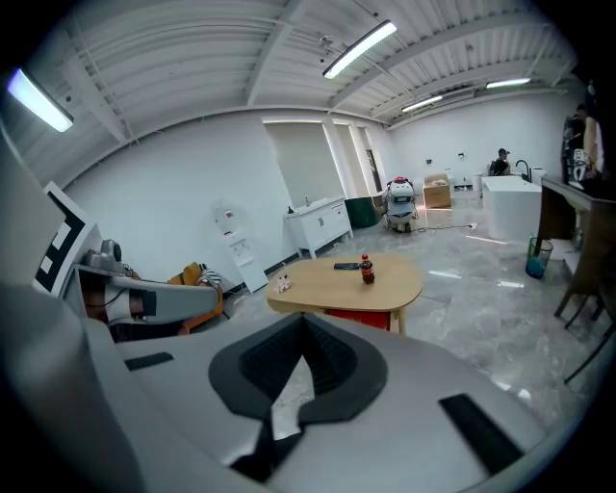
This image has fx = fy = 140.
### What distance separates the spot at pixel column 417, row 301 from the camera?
920 mm.

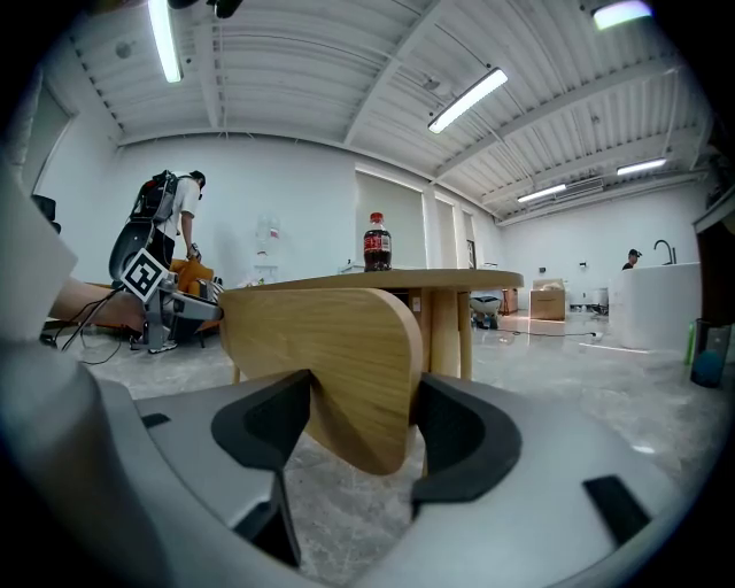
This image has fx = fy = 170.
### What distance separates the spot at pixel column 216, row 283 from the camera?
1584 mm.

